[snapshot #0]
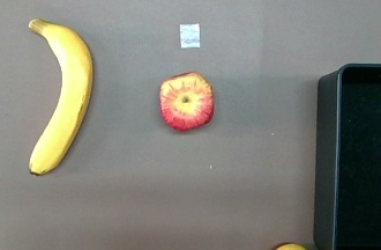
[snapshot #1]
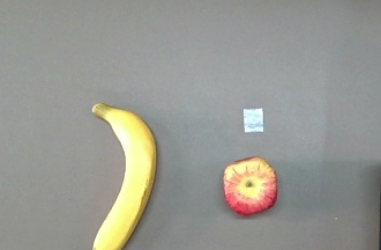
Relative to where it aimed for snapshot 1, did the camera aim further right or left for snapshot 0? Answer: Right.
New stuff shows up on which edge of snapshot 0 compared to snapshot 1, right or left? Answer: Right.
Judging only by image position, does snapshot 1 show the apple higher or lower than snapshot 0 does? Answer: Lower.
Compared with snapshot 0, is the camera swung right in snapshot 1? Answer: No.
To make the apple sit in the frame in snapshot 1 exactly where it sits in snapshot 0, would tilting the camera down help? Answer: Yes.
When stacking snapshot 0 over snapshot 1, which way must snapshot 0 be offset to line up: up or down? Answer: Down.
